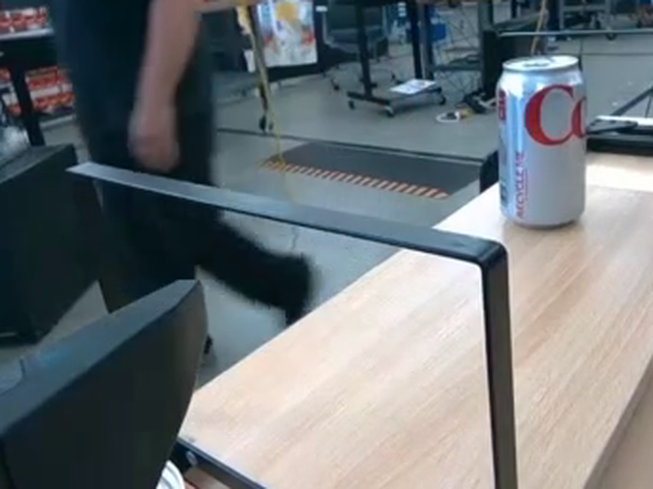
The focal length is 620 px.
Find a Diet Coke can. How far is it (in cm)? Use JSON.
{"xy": [539, 97], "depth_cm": 43.8}
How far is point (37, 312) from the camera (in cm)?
219.8
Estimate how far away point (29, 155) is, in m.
2.483
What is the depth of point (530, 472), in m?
0.251
